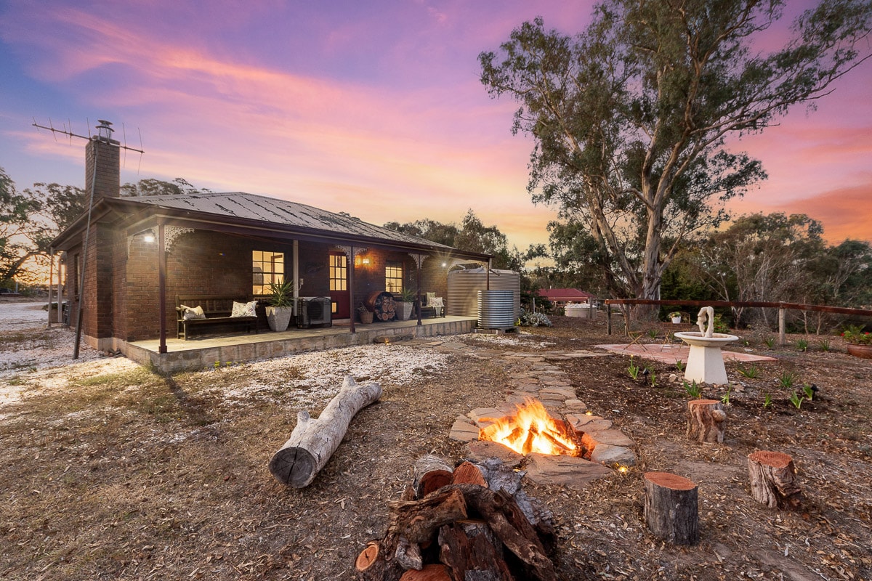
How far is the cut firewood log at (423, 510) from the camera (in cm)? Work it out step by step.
Edges: (389, 528), (466, 507)
Real span ≈ 33.9 cm
Span in the image = √((466 − 389)² + (528 − 507)²) = 80 px
Focal length ≈ 340 px
Depth = focal length × real span ÷ span in the image = 340 × 33.9 ÷ 80 = 144.1 cm
